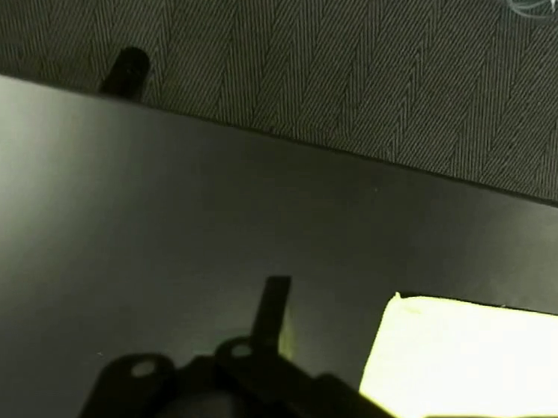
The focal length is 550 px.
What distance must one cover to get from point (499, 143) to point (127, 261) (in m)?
0.997

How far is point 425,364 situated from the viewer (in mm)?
481

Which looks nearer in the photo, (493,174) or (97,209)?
(97,209)

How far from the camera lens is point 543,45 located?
1.139 metres

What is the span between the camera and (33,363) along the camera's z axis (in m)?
0.505

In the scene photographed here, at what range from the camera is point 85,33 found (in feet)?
3.969

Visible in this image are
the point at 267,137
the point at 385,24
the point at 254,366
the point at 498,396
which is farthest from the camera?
the point at 385,24

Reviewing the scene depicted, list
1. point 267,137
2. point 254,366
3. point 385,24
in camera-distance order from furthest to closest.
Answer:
point 385,24 > point 267,137 > point 254,366

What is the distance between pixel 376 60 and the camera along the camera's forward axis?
1181mm

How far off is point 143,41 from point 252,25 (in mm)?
234

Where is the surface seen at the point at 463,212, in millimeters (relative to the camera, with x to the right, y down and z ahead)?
(150, 3, 434)

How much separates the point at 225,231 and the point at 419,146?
877mm

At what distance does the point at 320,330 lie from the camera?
1.563 ft

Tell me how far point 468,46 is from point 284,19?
39.7 centimetres

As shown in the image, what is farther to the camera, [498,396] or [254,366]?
[498,396]

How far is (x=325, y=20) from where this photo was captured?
1.162m

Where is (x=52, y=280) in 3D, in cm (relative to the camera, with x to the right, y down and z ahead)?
(-18.6, 6.0, 47.7)

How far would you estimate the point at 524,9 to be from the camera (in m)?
1.119

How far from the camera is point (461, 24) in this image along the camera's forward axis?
1.141 meters

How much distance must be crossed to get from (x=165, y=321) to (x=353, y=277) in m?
0.165

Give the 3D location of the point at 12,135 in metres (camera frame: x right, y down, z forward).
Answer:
(-0.200, -0.055, 0.442)

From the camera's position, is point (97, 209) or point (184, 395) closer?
point (184, 395)

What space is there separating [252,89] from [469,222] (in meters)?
0.859
